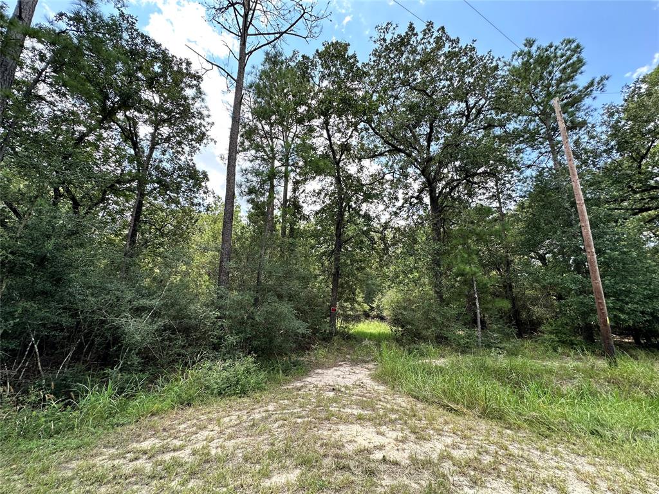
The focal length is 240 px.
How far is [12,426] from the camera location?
8.89 ft

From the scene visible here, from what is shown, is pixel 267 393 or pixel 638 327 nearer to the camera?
pixel 267 393

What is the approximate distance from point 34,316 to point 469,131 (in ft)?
48.0

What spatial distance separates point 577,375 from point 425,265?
18.3ft

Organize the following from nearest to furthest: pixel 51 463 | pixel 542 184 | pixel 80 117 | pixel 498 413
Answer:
pixel 51 463
pixel 498 413
pixel 80 117
pixel 542 184

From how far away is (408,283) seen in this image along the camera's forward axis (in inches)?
402

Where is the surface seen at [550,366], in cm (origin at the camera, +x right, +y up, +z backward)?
(483, -261, -516)

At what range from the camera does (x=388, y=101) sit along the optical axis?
11.0 metres

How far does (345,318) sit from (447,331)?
4134 mm

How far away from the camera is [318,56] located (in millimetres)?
9820

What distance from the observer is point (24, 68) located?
6609 mm

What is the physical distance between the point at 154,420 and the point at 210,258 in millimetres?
4623

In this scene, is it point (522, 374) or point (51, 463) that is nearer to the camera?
point (51, 463)

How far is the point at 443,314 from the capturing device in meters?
8.84

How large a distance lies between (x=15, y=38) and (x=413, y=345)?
11.7 meters

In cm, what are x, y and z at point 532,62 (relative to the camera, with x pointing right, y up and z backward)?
(821, 746, -957)

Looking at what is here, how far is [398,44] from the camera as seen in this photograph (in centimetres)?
1038

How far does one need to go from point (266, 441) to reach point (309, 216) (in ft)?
31.1

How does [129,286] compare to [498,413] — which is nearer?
[498,413]

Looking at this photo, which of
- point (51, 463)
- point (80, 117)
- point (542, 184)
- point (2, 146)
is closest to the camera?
point (51, 463)

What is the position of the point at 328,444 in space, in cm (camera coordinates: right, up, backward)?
(-1, -209, -250)

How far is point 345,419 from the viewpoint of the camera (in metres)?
3.21

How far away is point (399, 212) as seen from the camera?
11.8 meters
